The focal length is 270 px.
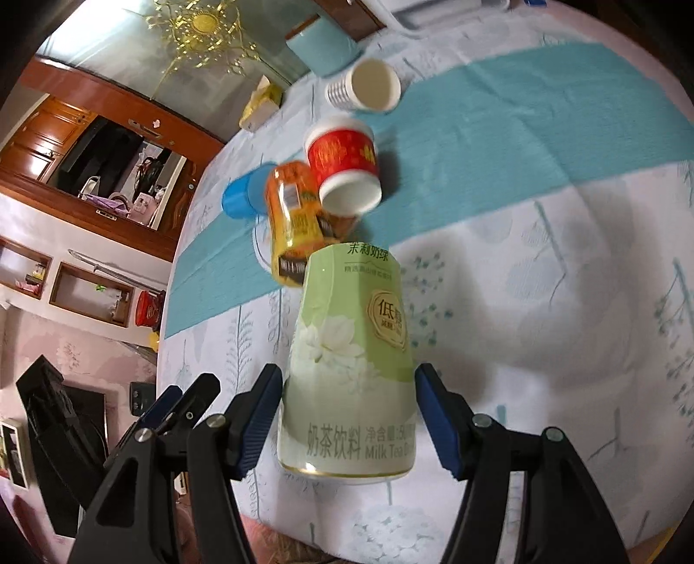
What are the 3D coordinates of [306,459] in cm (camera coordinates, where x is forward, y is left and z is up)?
(8.9, 1.6, -6.3)

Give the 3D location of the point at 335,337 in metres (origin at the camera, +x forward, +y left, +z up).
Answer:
(0.110, 0.005, -0.016)

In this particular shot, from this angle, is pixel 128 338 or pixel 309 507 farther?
pixel 128 338

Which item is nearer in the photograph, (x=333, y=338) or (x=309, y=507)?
(x=333, y=338)

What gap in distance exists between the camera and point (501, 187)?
163 mm

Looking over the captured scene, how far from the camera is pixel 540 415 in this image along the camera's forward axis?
0.374 ft

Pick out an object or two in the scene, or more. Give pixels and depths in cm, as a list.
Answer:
- pale green milk tea cup (349, 356): 10.7 cm

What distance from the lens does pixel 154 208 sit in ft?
4.024

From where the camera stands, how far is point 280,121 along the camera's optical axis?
1.486 ft

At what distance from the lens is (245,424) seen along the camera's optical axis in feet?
0.254

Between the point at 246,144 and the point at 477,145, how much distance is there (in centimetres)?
56.3

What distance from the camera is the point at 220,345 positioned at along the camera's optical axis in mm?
334

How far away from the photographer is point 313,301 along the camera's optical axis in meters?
0.123

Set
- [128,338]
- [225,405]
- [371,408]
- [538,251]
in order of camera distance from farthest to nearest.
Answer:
[128,338]
[225,405]
[538,251]
[371,408]

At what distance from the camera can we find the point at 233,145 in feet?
2.020

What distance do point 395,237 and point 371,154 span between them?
8.0 centimetres

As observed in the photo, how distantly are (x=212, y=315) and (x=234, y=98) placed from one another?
0.657 meters

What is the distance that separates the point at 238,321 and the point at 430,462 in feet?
0.896
